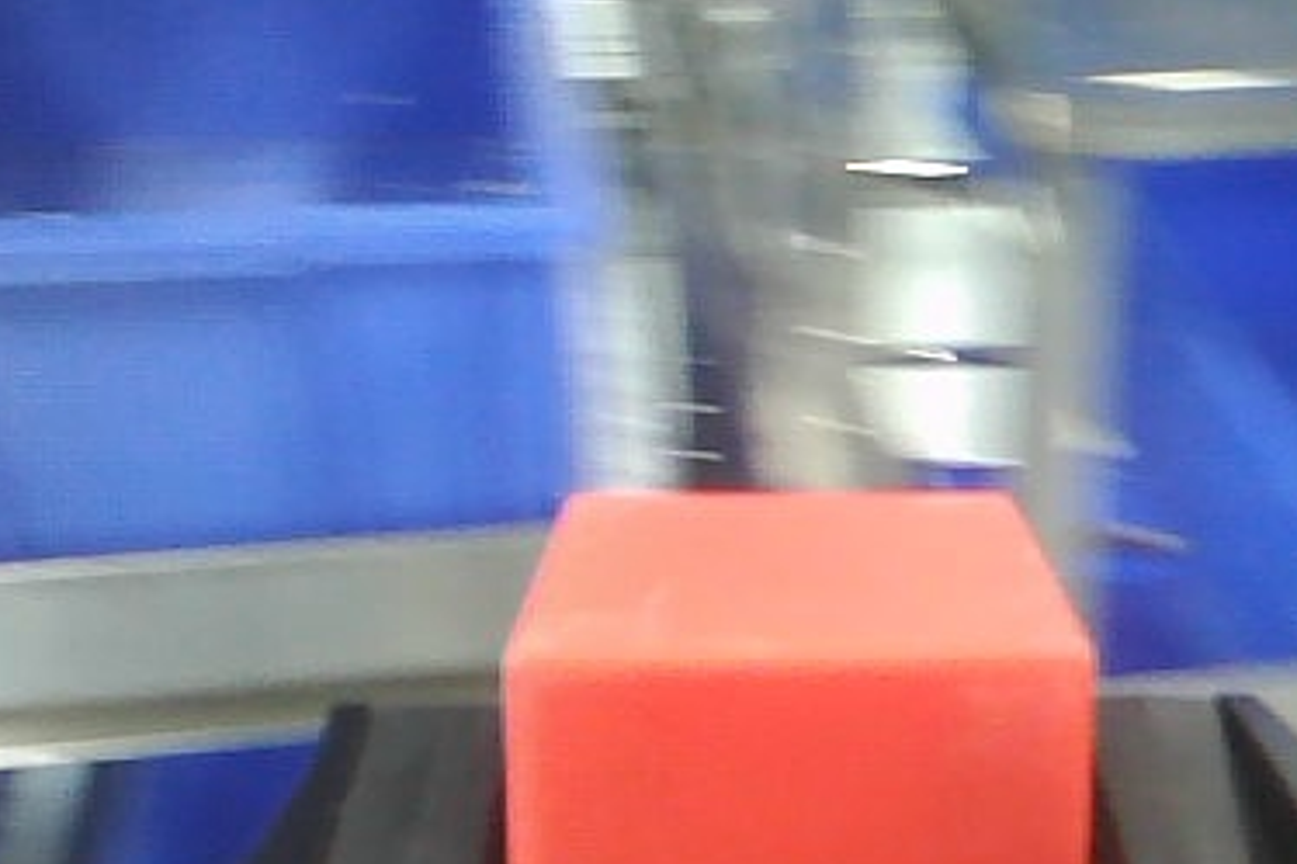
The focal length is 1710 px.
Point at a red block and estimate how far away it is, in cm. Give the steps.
Position in the image: (799, 761)
Opposite edges: (508, 837), (1094, 837)
Size in the image = 1094 - 508 = 586 px
Actual size: about 3.4 cm
Depth = focal length * actual size / size in the image = 1710 * 3.4 / 586 = 9.9 cm
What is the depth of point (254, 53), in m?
1.067
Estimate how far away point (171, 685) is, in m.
0.734
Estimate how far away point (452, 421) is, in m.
0.693
